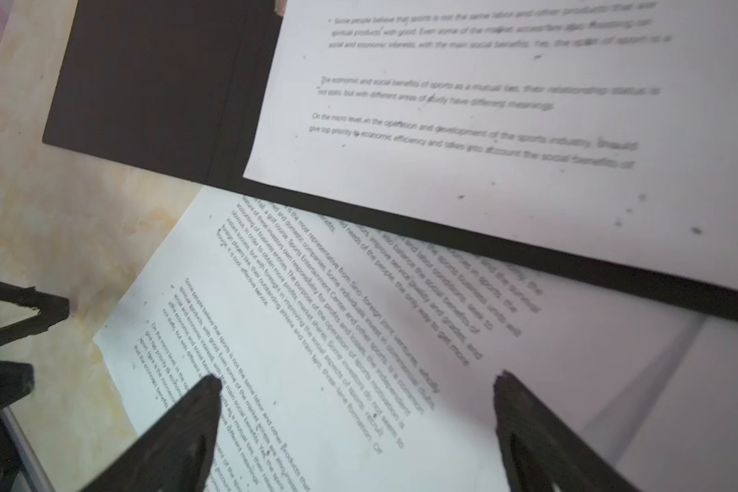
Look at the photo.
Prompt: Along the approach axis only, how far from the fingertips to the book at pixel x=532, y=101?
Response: Along where the gripper points, the separation between its tips and the book at pixel x=532, y=101 is 7.0 cm.

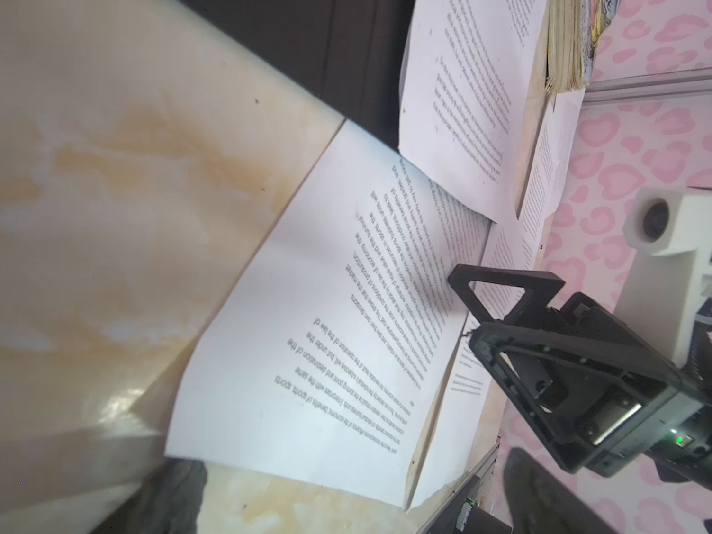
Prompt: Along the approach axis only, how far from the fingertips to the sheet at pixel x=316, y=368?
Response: Along where the gripper points, the separation between its tips and the sheet at pixel x=316, y=368 is 4.4 cm.

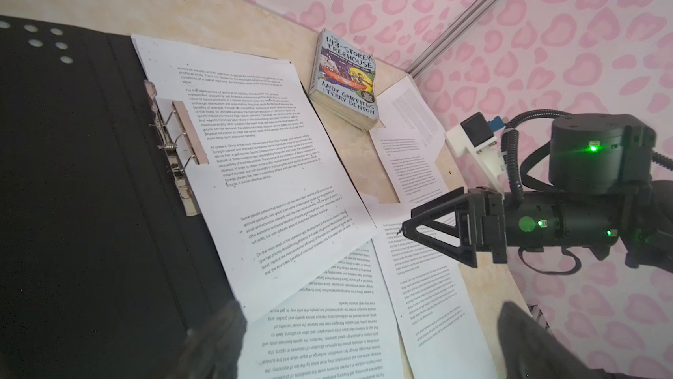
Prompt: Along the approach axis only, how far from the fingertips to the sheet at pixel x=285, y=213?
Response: Along where the gripper points, the separation between its tips and the sheet at pixel x=285, y=213 is 19.7 cm.

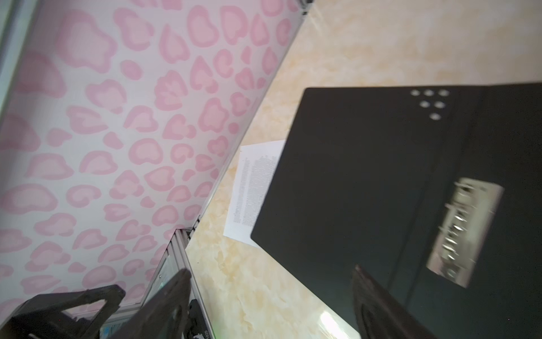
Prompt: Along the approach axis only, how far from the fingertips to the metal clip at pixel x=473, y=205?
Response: Along where the gripper points, the separation between its tips and the metal clip at pixel x=473, y=205 is 9.5 cm.

